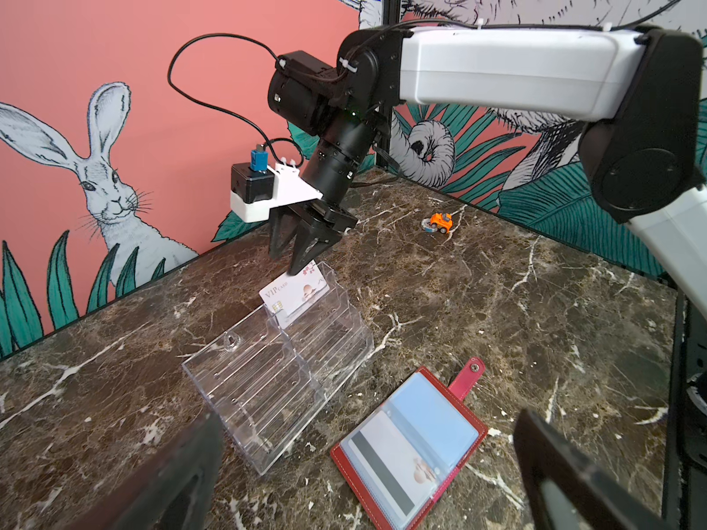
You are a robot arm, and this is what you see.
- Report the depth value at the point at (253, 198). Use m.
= 0.286
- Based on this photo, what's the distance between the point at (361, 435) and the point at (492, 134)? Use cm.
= 66.3
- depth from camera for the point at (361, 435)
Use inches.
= 13.6
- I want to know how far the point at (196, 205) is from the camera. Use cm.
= 58.0
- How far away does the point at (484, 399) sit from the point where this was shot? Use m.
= 0.382
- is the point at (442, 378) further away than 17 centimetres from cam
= yes
